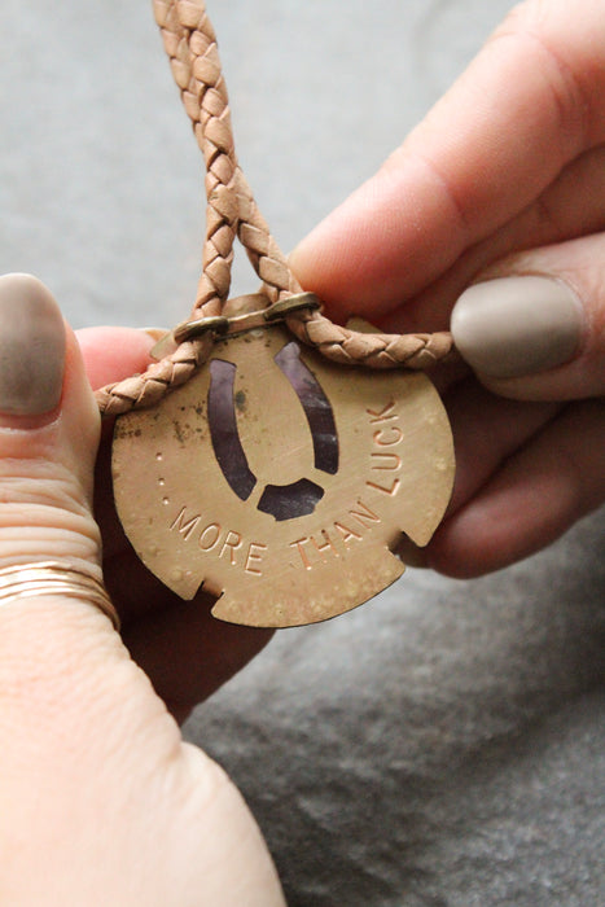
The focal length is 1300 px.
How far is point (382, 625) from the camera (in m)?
0.190
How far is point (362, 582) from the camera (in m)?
0.144
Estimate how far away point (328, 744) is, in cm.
17.4
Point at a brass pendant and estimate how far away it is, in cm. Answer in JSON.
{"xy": [281, 481], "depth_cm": 14.7}
